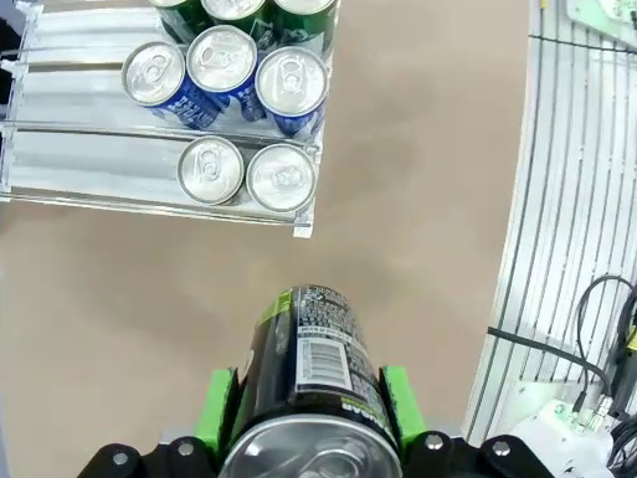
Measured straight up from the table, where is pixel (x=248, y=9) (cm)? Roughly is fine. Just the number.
14
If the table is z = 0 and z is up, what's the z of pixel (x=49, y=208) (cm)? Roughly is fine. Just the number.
0
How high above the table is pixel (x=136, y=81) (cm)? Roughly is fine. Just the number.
14
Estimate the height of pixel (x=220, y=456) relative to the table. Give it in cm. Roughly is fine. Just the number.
35
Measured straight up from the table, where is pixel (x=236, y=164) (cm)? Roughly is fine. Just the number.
12
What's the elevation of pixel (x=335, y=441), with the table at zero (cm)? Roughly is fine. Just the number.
36
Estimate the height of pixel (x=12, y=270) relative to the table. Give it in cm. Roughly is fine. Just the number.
0
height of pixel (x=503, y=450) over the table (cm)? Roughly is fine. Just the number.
36
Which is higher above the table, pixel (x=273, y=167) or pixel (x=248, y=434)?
pixel (x=248, y=434)
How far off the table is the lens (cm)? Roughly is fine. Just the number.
45
